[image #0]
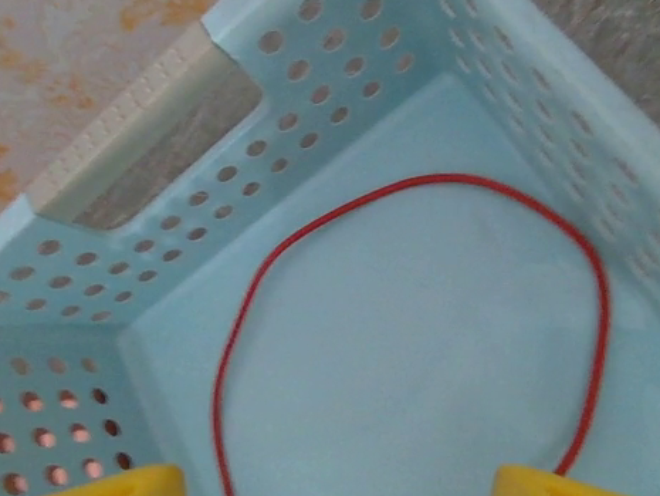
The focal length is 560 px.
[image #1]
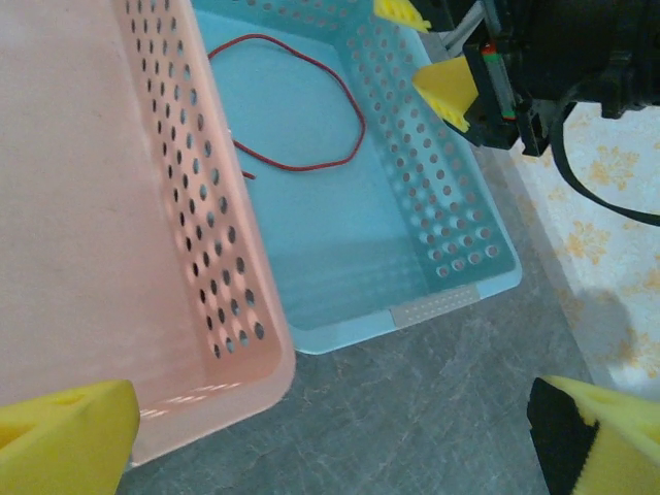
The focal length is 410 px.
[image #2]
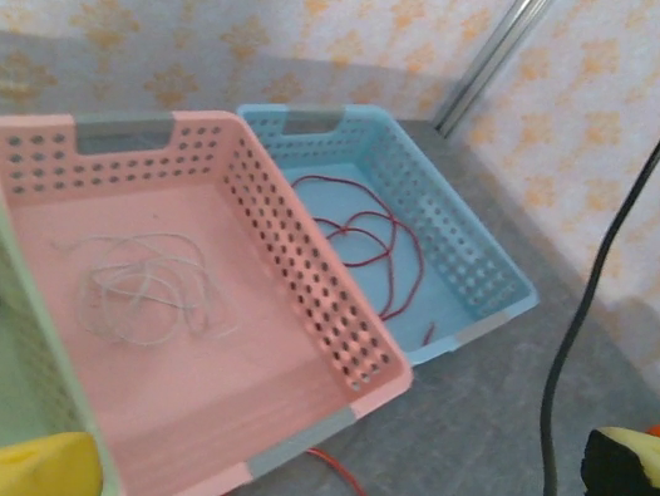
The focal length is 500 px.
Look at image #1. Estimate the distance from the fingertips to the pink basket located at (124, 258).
7 inches.

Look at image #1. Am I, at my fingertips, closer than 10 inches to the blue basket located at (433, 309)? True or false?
True.

